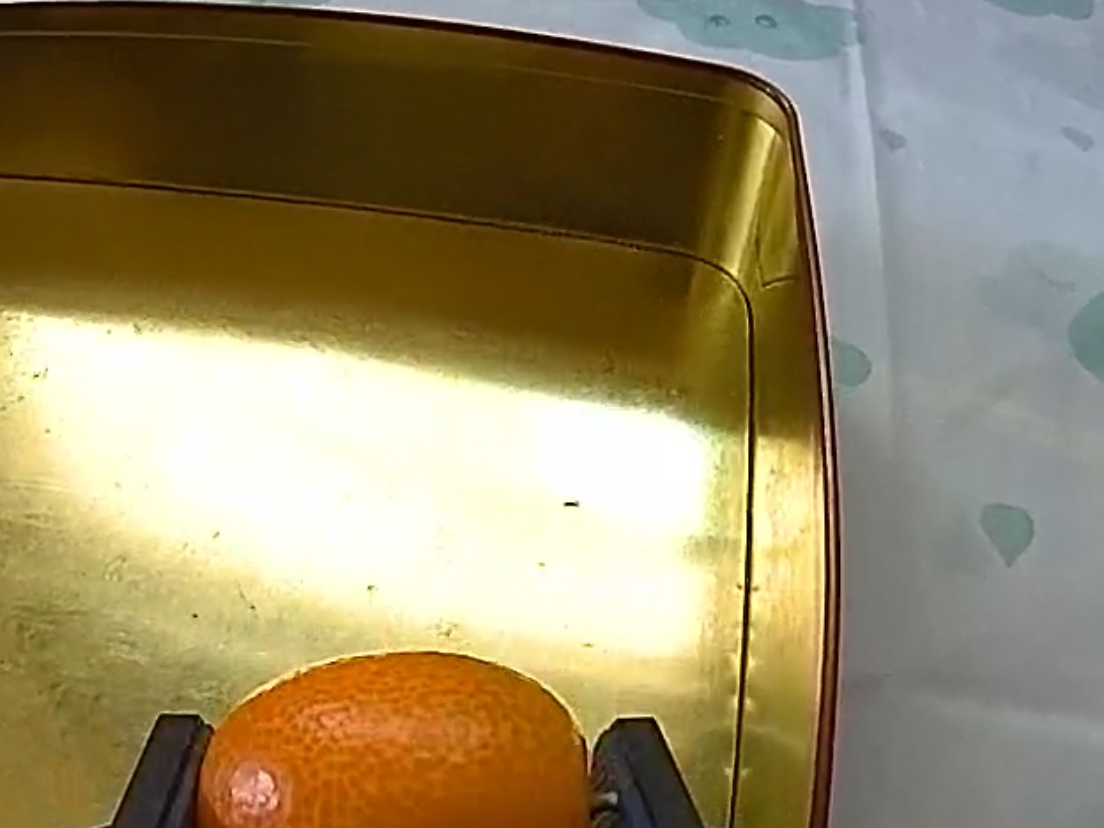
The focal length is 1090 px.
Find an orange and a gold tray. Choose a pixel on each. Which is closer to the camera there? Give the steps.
Orange: at (386, 812), depth: about 9.4 cm
Gold tray: at (52, 374), depth: about 20.7 cm
Compare the depths: 9.4 < 20.7
Closer: orange
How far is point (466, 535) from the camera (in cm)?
18.4
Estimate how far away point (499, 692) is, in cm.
10.4
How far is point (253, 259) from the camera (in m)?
0.223
